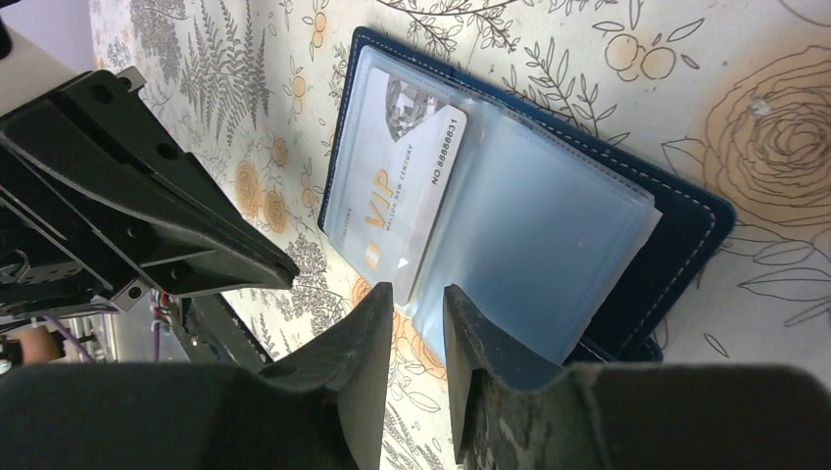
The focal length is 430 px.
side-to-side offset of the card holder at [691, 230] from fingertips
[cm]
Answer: 7 centimetres to the right
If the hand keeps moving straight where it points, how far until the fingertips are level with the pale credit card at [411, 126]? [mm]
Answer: 51 millimetres
